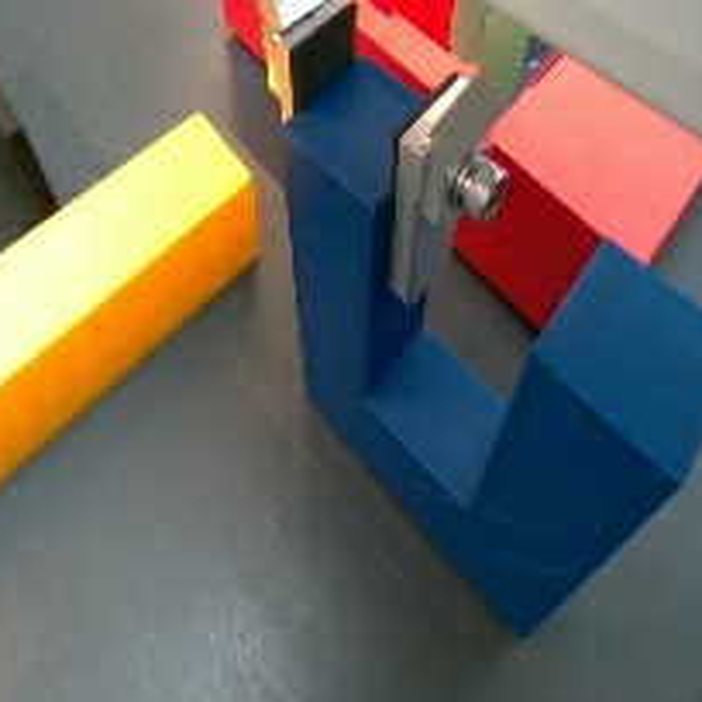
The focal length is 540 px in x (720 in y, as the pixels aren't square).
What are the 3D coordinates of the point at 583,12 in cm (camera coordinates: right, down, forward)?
(2.8, -3.1, 6.5)

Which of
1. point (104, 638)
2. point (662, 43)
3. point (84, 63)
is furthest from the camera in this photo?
point (84, 63)

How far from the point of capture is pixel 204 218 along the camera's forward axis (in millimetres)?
198

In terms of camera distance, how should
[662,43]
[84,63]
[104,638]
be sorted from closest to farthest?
[662,43], [104,638], [84,63]

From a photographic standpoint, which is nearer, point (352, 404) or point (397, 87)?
point (397, 87)

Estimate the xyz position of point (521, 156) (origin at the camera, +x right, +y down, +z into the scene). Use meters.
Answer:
(0.061, -0.052, 0.191)

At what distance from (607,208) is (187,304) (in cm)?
15.9

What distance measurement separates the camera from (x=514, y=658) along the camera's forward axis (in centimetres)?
17.8

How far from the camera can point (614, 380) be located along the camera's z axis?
10.6 cm

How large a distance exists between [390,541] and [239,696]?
0.06 m

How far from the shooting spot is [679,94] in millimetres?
62

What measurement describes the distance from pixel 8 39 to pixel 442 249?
0.28 m

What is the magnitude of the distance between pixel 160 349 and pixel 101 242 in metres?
0.04

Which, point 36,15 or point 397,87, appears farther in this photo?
point 36,15

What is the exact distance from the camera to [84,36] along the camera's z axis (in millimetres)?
290

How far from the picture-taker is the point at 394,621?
181 mm

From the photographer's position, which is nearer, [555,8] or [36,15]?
[555,8]

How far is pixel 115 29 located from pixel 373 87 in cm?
22.2

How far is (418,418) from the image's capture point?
18.2 cm

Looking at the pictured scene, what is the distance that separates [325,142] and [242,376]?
10.0 centimetres

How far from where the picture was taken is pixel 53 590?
0.18m

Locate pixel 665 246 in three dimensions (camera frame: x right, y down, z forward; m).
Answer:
(0.146, -0.037, 0.250)

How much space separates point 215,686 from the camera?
17.1cm
